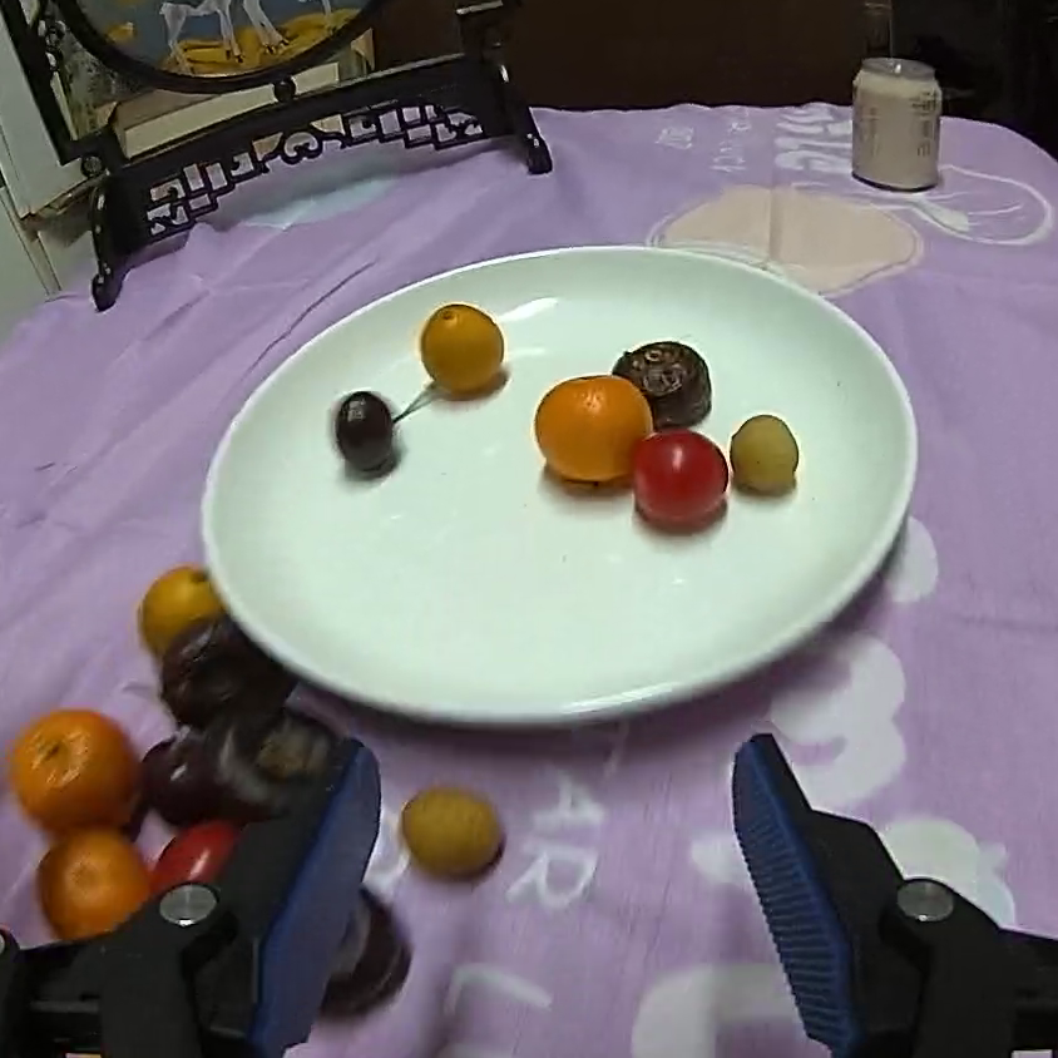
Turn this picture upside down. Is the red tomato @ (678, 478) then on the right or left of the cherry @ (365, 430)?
left
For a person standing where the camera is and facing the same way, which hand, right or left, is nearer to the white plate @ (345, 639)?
left
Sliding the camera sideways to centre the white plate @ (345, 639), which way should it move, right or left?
left
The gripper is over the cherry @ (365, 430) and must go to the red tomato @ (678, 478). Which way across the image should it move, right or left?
right
